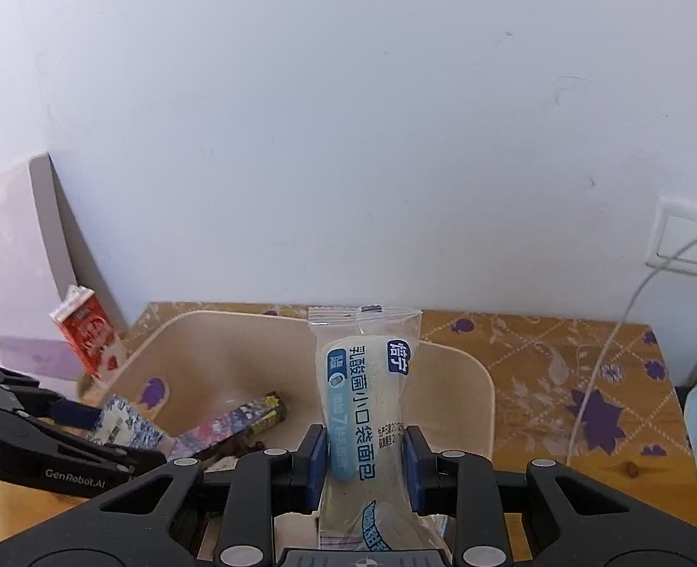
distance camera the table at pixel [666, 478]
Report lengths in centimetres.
I'd say 26.1 centimetres.
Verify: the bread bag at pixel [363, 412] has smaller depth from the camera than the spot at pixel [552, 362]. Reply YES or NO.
YES
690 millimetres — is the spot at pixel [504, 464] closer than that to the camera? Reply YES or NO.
YES
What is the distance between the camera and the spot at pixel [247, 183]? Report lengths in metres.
Roughly 0.455 metres.
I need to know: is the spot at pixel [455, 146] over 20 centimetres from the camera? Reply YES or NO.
YES
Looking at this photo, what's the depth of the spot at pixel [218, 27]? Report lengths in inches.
Close to 13.8 inches.
